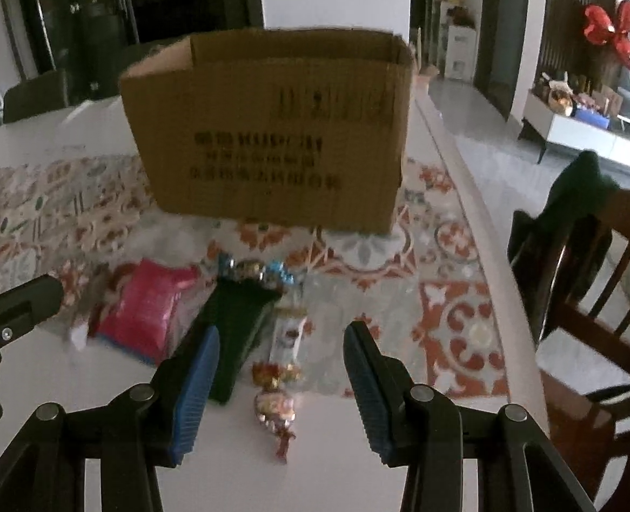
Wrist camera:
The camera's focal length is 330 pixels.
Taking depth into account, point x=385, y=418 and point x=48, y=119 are 962 mm apart.
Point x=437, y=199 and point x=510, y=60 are 2878 mm apart.
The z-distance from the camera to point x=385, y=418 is 75 mm.
